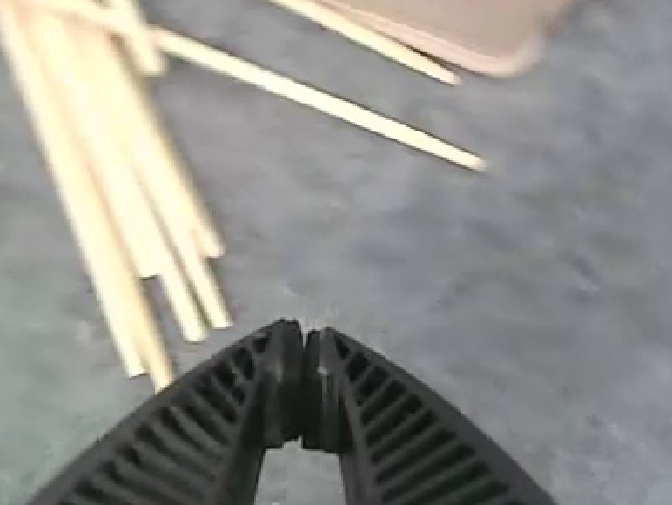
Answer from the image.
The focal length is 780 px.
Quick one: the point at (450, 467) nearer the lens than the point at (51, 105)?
Yep
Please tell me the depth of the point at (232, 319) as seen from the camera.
24.5 cm
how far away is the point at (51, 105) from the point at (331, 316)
10.7 cm
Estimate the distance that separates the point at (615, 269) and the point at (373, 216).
8.5 cm
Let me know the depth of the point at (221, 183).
25.0 cm
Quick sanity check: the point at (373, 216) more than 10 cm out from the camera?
Yep
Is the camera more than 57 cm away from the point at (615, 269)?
Nope
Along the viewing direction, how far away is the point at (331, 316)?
24.9 cm
